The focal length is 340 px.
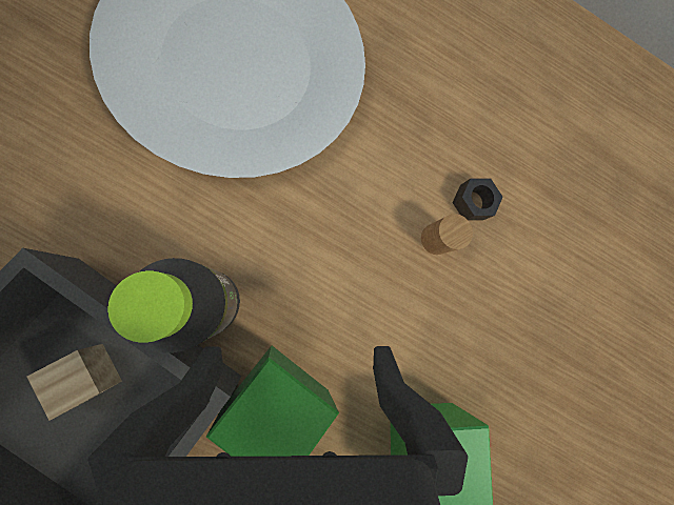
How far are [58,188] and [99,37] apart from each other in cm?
11.6

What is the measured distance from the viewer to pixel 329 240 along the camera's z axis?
0.271m

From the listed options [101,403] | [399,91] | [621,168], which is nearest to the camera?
[101,403]

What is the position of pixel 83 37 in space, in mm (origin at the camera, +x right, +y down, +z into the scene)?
(-198, -168, 262)

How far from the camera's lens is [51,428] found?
0.727 ft

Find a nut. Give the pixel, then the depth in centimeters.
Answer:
[486,196], 29.0 centimeters

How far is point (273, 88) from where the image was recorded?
0.276 m

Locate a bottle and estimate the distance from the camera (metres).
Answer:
(173, 305), 0.144 metres

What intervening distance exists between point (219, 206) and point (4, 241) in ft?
0.479

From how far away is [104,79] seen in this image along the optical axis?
244 millimetres

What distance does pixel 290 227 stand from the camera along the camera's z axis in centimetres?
26.7

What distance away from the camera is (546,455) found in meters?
0.275

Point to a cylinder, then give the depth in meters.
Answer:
(447, 235), 0.251 meters

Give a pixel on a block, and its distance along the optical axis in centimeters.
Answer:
(274, 411), 19.6 centimeters

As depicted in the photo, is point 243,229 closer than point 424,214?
Yes

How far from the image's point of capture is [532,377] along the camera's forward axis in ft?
0.926

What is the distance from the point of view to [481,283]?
0.940ft

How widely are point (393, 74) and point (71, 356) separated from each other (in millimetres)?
322

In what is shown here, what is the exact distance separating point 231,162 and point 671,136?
1.413 ft

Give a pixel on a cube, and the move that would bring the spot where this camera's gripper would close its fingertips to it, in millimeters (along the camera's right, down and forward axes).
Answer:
(74, 380), offset (-137, 20, 23)

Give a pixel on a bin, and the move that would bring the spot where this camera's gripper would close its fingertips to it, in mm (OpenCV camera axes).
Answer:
(52, 334), offset (-174, -1, 51)

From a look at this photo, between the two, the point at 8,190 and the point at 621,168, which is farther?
the point at 621,168

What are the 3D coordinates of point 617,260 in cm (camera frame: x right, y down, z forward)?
(26.0, 0.7, 31.1)
